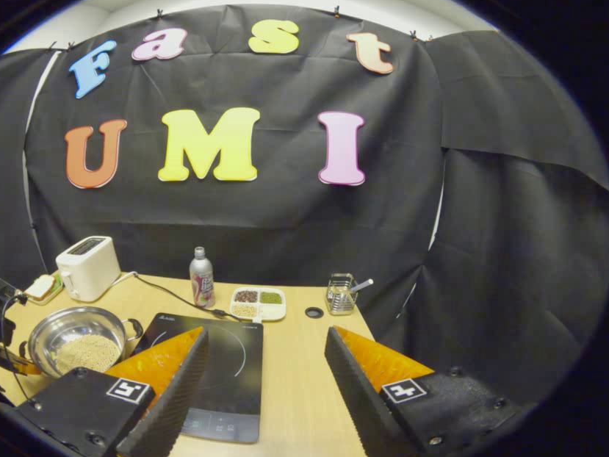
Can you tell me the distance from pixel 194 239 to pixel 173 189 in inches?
8.84

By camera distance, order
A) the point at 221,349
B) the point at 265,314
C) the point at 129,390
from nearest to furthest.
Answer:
the point at 129,390
the point at 221,349
the point at 265,314

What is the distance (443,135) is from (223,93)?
88.1cm

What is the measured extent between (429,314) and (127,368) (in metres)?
1.031

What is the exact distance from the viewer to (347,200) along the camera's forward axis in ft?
2.765

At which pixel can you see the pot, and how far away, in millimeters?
(80, 339), 310 millimeters

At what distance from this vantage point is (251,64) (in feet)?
2.257

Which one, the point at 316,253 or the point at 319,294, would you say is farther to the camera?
the point at 316,253

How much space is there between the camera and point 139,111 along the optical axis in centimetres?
64.2

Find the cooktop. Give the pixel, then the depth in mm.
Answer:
(226,383), 329 mm

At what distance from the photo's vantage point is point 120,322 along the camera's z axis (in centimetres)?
35.9

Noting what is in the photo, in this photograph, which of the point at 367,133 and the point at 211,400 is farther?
the point at 367,133

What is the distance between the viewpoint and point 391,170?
0.834 meters

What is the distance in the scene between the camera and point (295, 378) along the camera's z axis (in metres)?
0.404

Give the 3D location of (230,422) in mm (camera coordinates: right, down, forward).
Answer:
(-98, 343, 240)

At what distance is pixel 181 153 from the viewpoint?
0.721 m

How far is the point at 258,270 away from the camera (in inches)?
34.46

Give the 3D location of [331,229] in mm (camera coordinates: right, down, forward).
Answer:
(99, 4, 865)

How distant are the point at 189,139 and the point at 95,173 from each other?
432mm
